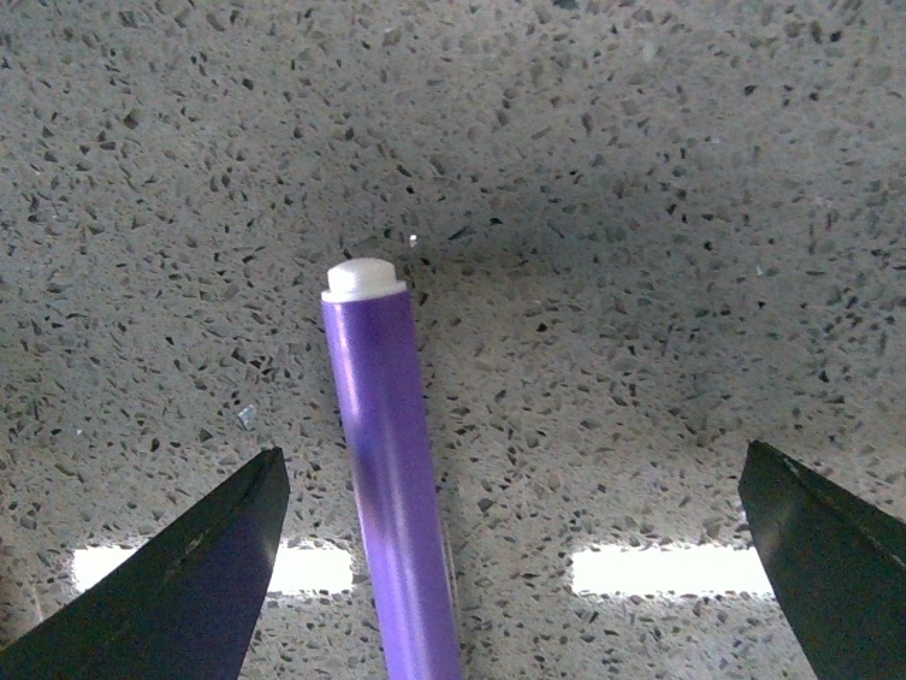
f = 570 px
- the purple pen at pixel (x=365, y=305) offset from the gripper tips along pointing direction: 0.8 centimetres
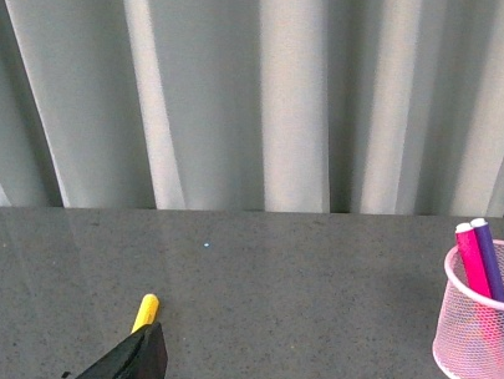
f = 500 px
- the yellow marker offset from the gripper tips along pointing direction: 29.5 centimetres
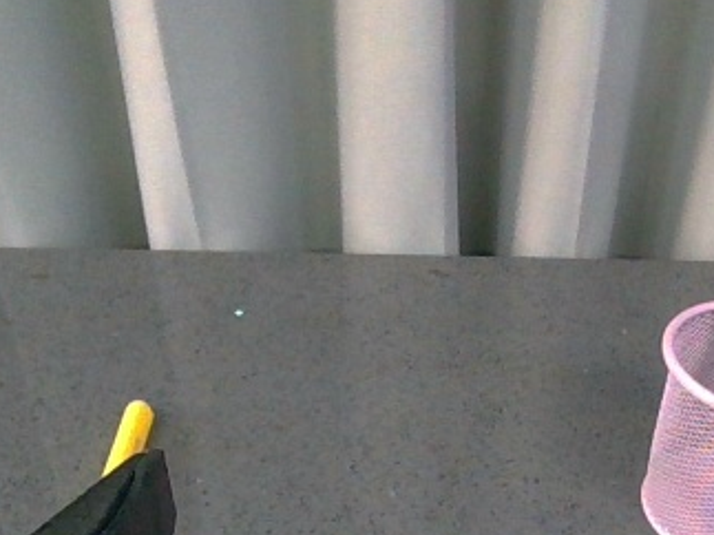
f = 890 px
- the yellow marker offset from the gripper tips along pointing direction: 28.8 centimetres
